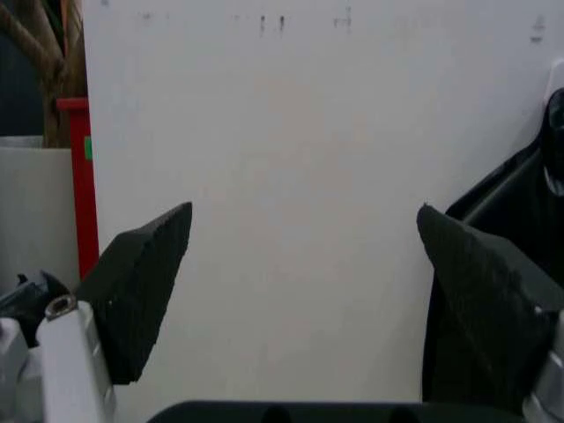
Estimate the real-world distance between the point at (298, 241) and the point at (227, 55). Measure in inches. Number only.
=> 10
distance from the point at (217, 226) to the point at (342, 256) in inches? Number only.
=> 9
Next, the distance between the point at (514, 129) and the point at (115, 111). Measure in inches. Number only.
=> 25
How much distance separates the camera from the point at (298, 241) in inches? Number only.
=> 19
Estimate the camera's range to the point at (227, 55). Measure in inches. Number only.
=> 18
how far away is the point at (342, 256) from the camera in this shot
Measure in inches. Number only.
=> 19
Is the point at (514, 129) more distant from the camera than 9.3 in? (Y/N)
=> Y.
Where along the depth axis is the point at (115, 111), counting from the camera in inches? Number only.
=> 19
